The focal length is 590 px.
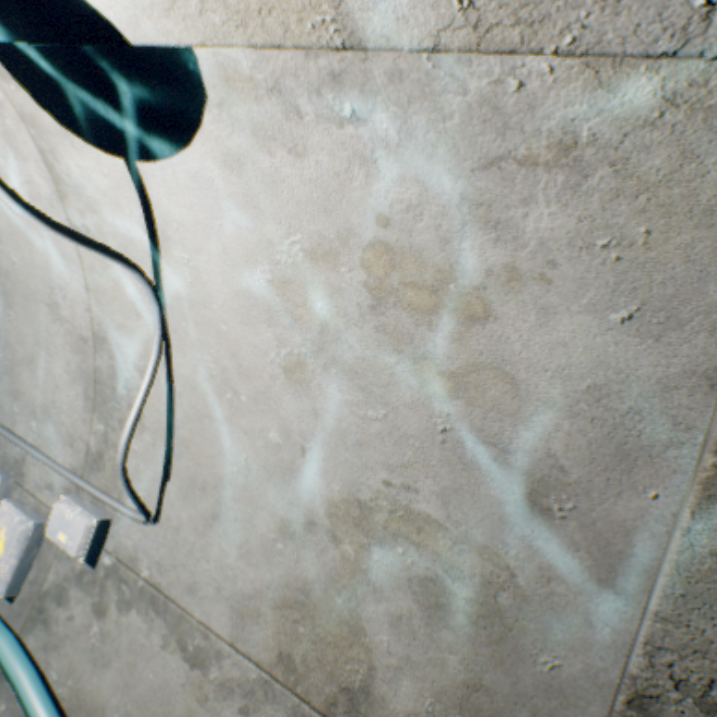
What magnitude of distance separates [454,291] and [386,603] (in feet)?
4.08

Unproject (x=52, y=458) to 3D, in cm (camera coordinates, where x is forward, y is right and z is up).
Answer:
(319, -170, -54)

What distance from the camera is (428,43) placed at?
999mm

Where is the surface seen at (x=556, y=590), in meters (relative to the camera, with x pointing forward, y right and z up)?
(1.91, 0.59, -0.69)

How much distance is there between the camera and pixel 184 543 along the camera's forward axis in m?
2.73

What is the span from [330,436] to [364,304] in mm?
594

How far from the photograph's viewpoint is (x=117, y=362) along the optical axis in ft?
9.22

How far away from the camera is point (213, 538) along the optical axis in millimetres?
2644

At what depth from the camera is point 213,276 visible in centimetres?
218

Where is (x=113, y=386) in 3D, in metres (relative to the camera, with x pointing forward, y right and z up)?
(2.87, -1.23, -0.13)

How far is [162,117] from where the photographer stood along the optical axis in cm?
175

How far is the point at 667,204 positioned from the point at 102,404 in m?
2.66

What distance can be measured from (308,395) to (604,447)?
1.00m

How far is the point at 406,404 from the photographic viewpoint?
1.96 metres

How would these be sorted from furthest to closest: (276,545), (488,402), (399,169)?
(276,545)
(488,402)
(399,169)

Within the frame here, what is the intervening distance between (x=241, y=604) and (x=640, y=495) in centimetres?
168

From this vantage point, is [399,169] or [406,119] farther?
[399,169]

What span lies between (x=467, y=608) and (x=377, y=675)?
1.58ft

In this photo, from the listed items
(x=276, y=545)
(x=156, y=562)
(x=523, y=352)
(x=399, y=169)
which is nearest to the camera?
(x=399, y=169)

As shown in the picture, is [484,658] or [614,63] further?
[484,658]

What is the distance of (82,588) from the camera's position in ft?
9.75

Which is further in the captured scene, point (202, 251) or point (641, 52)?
point (202, 251)

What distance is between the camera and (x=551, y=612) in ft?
6.35
